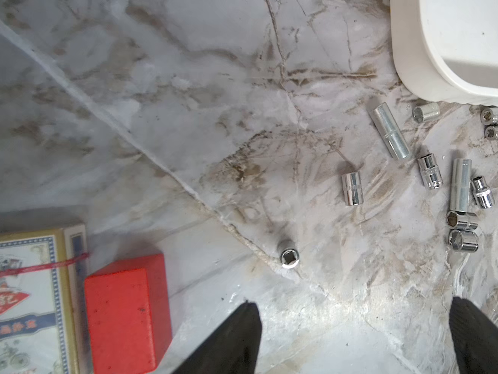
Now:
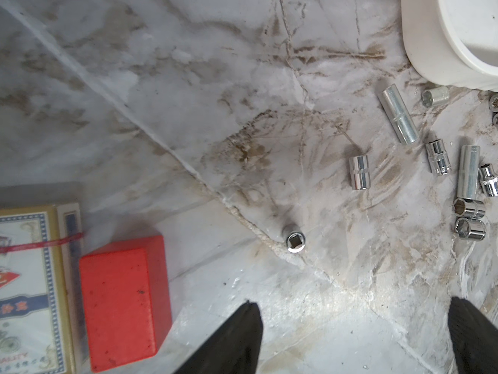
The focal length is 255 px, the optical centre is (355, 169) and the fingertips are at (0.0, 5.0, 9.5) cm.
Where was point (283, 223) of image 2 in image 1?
[278, 239]
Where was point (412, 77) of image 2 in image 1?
[403, 94]
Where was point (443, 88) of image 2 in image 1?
[433, 105]
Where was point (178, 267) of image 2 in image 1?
[177, 284]
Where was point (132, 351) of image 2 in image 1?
[133, 366]
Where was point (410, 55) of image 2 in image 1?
[400, 73]
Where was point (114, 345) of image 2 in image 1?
[116, 361]
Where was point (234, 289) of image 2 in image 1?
[232, 304]
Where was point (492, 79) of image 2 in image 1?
[479, 96]
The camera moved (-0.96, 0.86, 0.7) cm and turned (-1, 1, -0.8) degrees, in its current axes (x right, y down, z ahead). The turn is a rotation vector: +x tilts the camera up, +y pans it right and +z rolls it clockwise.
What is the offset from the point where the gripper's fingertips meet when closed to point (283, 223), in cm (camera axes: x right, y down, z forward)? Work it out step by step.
In image 1: (278, 239)
Lens distortion: small
Without the rotation = (278, 239) rotated by (1, -1, 0.8) degrees = (273, 233)
Shift in x = 273 - 283 = -10 px
Pixels from centre = 273 - 355 = -82 px
Depth = (focal length × move right - pixels from centre × move ahead) / shift = (255 × (-0.96) - (-82) × 0.7) / (-10) = (-244.8 - (-57.4)) / (-10) = -187.4 / (-10) = 18.7 cm
Right of the camera ≈ -5.4 cm
Down from the camera ≈ 3.7 cm
From the fingertips = (right, down, depth) - fingertips = (-5.4, 3.7, 18.7) - (0.0, 5.0, 9.5) = (-5.4, -1.3, 9.2) cm
Would the fingertips close on that exact spot? no
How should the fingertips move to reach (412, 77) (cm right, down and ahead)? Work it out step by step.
In image 1: (403, 94)
Lens distortion: small, but non-square pixels can throw off triangulation
Depth ≈ 23.0 cm
Right of the camera ≈ 5.1 cm
Down from the camera ≈ -7.8 cm
From the fingertips = (right, down, depth) - fingertips = (5.1, -7.8, 23.0) - (0.0, 5.0, 9.5) = (5.1, -12.8, 13.5) cm
Would the fingertips close on that exact spot? no
